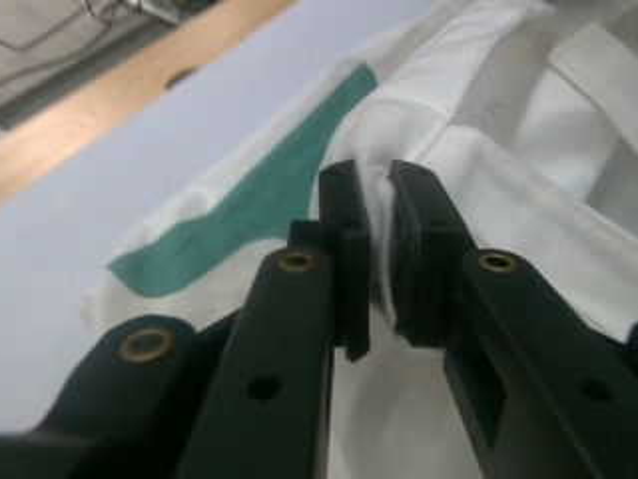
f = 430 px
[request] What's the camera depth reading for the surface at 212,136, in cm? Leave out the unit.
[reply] 32.2
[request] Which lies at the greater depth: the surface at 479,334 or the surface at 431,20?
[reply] surface at 431,20
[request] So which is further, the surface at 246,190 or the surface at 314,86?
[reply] surface at 314,86
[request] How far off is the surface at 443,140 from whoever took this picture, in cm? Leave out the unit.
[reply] 13.9
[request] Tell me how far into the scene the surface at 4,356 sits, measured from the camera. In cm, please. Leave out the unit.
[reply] 23.7
